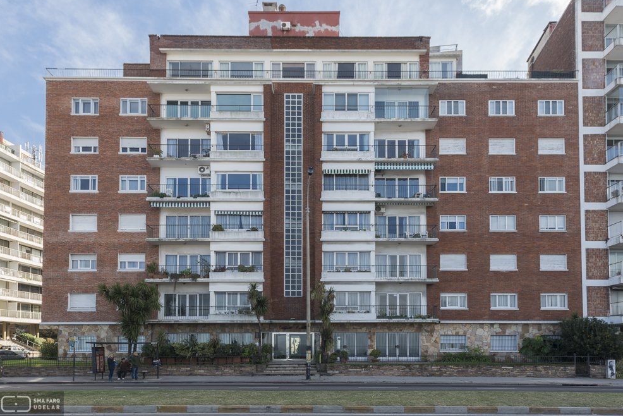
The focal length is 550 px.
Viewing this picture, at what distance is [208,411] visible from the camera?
1824cm

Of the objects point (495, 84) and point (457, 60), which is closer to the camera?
point (495, 84)

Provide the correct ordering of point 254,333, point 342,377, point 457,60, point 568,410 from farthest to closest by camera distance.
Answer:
point 457,60 → point 254,333 → point 342,377 → point 568,410

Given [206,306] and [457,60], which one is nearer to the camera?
[206,306]

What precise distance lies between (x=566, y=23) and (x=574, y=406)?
38177mm

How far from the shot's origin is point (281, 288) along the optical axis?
140 ft

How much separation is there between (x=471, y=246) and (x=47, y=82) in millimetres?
36847

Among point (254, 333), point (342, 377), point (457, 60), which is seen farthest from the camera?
point (457, 60)

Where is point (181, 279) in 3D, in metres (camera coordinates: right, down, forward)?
(-9.96, 5.45, 42.46)

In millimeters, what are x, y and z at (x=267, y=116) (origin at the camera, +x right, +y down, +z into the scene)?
(-3501, -7328, 44174)

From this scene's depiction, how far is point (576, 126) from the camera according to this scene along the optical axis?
148 ft

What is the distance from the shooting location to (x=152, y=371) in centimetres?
3541

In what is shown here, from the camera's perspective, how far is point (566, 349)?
39.9 metres

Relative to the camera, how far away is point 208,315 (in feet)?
139

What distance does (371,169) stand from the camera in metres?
44.1

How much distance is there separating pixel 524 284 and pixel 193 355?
25.8 m

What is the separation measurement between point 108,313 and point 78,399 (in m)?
24.2

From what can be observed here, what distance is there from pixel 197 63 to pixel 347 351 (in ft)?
86.1

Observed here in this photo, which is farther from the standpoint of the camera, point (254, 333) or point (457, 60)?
point (457, 60)

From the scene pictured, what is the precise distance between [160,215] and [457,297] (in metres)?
24.6

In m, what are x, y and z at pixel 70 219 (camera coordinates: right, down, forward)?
(-19.24, 0.93, 44.17)

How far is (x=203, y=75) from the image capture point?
46.0m

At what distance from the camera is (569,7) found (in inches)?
1836
